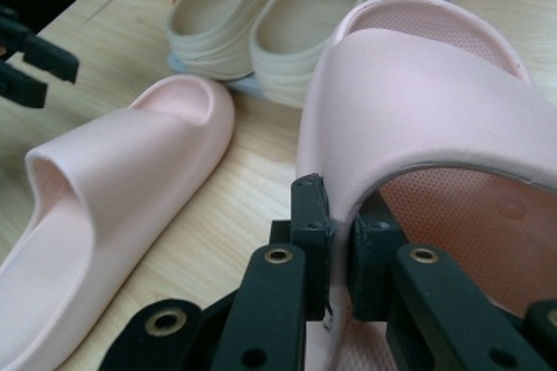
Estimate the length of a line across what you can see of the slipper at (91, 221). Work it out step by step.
Actual size: about 9.9 cm
Edges: (28, 173), (140, 259)
Size in pixels = sqrt((140 - 28)^2 + (259 - 173)^2) = 141 px
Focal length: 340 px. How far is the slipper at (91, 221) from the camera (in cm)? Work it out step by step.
Depth = focal length * actual size / size in pixels = 340 * 9.9 / 141 = 23.9 cm
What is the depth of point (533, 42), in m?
0.252
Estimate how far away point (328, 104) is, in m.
0.132
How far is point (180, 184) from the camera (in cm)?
24.7
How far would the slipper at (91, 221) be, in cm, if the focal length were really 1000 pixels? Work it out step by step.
Depth = focal length * actual size / size in pixels = 1000 * 9.9 / 141 = 70.2 cm
